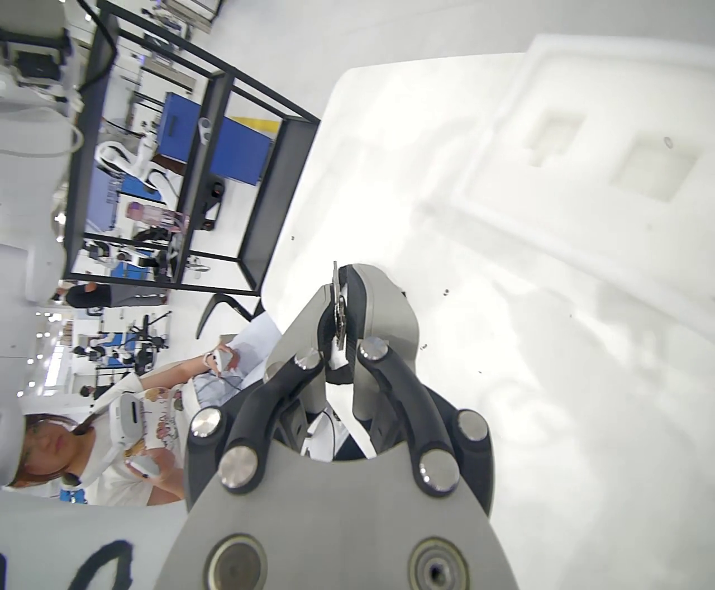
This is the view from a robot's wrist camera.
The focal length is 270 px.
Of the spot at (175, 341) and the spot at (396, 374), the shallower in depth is the spot at (396, 374).
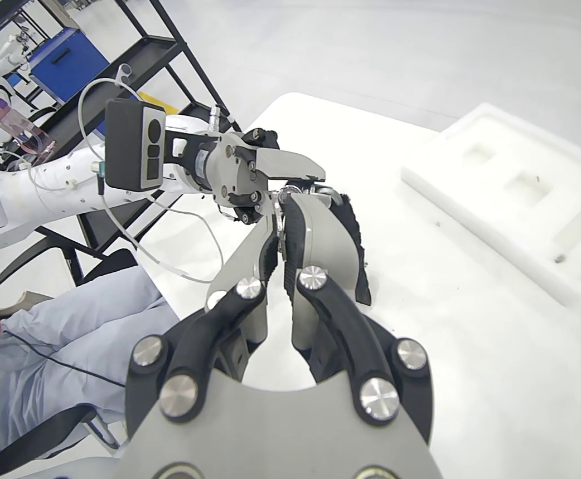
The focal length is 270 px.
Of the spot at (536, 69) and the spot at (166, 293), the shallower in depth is the spot at (166, 293).
